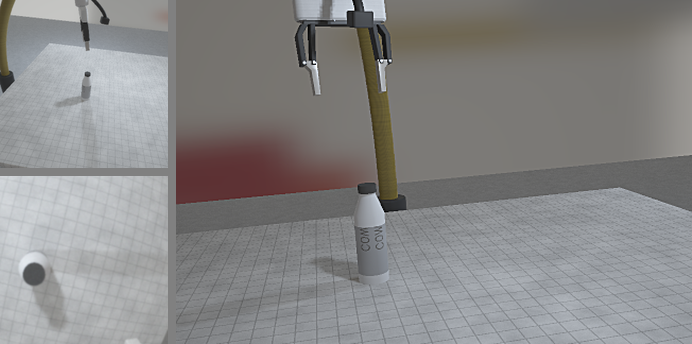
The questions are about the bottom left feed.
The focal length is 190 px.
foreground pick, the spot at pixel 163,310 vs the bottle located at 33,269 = bottle located at 33,269
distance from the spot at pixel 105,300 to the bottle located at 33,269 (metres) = 0.250
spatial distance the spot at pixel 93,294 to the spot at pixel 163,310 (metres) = 0.221
